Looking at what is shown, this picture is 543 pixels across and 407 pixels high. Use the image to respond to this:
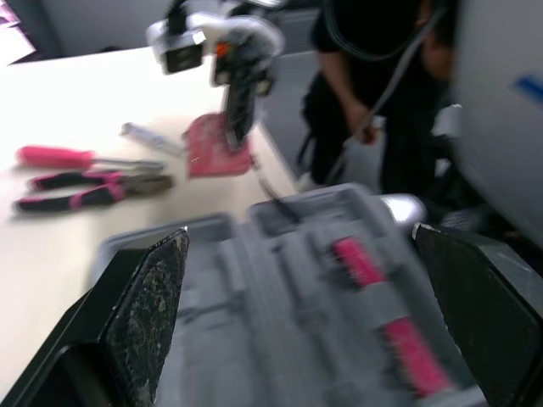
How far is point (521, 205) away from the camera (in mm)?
215

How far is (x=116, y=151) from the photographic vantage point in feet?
1.269

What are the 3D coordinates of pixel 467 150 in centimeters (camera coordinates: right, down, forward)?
(13.9, -4.0, 23.9)

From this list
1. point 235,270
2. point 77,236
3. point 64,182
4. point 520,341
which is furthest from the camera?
point 64,182

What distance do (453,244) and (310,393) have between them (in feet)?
0.511

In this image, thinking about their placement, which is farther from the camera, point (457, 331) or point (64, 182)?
point (64, 182)

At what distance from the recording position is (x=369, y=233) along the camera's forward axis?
0.291 meters

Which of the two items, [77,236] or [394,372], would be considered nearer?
[394,372]

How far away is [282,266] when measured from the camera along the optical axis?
0.261m

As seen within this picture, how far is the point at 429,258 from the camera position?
95 mm

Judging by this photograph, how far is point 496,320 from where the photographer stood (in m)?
0.066

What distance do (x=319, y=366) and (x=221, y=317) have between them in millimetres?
73

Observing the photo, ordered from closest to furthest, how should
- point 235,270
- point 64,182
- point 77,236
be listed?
point 235,270 → point 77,236 → point 64,182

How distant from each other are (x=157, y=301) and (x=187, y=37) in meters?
0.249

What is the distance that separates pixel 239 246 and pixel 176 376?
103mm

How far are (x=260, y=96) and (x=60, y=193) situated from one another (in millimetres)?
225

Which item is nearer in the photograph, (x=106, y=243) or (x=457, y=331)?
(x=457, y=331)

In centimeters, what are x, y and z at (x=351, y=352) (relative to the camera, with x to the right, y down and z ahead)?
(5.2, 9.7, 22.0)

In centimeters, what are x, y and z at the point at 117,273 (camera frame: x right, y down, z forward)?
(-3.1, 1.3, 6.6)

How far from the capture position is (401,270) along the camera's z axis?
0.853 feet

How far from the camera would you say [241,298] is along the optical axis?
0.240m

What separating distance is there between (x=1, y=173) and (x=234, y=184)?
9.97 inches

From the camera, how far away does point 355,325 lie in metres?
0.234
